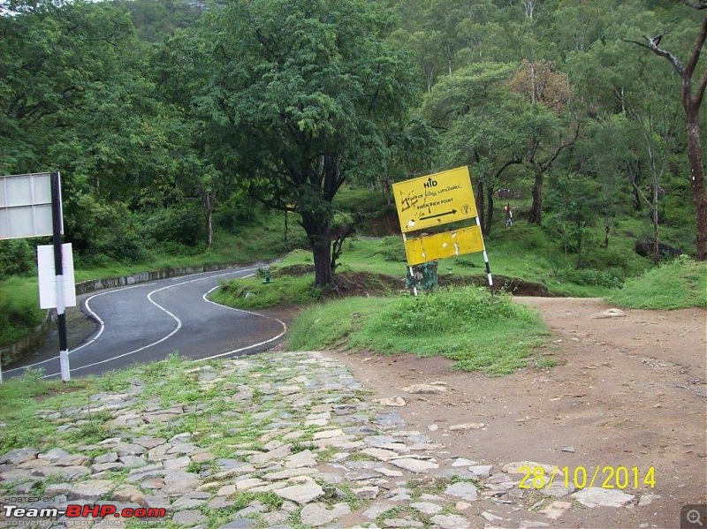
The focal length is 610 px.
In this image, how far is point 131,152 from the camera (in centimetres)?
1708

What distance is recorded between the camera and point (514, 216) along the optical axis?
130ft

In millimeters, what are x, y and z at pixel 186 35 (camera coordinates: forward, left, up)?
(22250, 6080, 8354)

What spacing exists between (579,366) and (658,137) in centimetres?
3045

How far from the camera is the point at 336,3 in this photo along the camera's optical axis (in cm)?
2030

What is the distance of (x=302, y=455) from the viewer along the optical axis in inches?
207

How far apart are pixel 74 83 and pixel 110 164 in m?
3.29

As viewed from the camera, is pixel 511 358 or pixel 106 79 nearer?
pixel 511 358

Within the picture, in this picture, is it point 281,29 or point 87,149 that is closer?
point 87,149

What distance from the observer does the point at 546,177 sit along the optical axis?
1529 inches

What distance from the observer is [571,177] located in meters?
35.0

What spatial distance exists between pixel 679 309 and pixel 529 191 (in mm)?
31482

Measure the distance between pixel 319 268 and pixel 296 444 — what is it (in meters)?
17.2

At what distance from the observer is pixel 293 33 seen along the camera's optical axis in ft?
62.1

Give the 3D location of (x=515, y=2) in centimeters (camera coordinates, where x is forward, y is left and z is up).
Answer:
(6469, -1721, 2785)

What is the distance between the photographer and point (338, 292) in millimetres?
22656

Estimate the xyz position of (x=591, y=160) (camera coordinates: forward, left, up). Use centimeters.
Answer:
(3381, -1321, 578)

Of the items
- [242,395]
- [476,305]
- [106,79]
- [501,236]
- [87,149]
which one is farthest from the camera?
[501,236]

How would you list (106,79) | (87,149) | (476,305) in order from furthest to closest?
(106,79), (87,149), (476,305)

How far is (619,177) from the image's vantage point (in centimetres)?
3291

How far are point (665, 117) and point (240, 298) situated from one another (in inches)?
879

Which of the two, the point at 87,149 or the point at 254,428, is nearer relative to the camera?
the point at 254,428

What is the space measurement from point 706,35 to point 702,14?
24.2 meters
